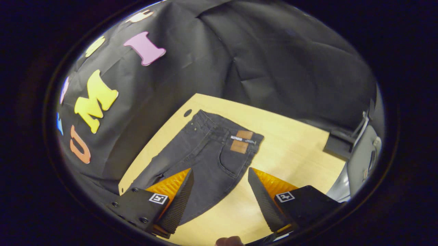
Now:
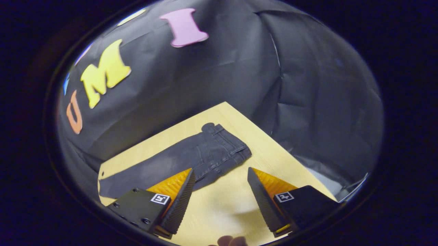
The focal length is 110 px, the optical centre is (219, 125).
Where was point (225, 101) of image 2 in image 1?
[196, 93]
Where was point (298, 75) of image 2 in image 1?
[247, 54]
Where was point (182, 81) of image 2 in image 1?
[159, 88]
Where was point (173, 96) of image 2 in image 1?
[157, 101]
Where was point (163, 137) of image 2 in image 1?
[160, 133]
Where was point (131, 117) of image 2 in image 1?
[131, 127]
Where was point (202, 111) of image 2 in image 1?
[182, 105]
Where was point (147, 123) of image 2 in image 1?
[145, 128]
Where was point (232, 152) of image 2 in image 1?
[206, 116]
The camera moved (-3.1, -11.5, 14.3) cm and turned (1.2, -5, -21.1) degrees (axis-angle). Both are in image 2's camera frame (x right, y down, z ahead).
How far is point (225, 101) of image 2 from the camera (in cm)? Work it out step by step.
Same point in image 1: (196, 93)
Lens distortion: too large to triangulate
Depth by eye ~ 56.2 cm
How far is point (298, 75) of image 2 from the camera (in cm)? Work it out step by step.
Same point in image 1: (247, 54)
Lens distortion: too large to triangulate
Depth by eye ~ 48.3 cm
